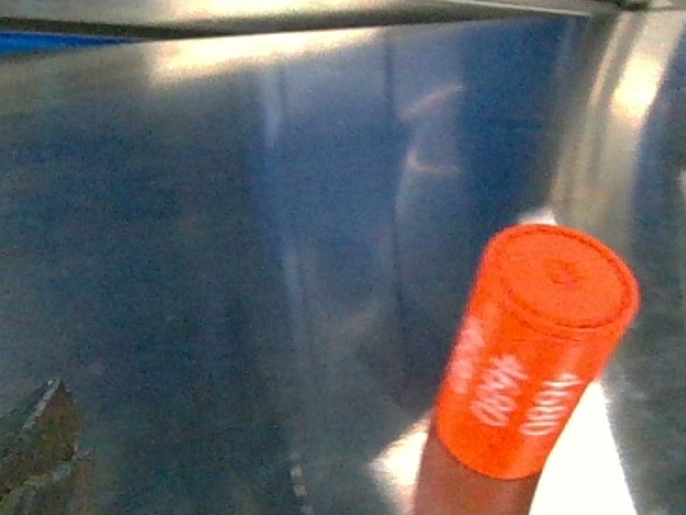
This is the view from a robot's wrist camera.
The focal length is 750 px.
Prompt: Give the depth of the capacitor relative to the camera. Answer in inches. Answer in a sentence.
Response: The camera's distance to the capacitor comes out to 8.8 inches.

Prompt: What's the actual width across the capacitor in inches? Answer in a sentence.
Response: The span of the capacitor from edge to edge is 1.7 inches.

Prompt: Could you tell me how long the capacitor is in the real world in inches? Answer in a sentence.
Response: The longest measurement of the capacitor is around 3.7 inches.

